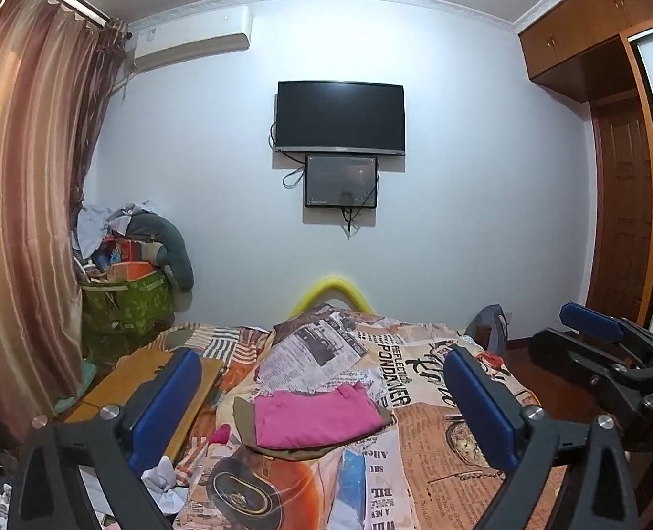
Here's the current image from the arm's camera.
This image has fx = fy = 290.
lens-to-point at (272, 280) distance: 1.7 meters
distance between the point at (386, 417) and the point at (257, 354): 0.7 meters
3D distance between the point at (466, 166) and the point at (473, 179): 0.1 meters
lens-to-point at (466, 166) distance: 1.6 meters
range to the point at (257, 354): 1.1 meters
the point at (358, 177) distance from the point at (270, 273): 0.8 meters
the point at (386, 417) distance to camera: 0.5 meters
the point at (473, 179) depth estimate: 1.6 meters
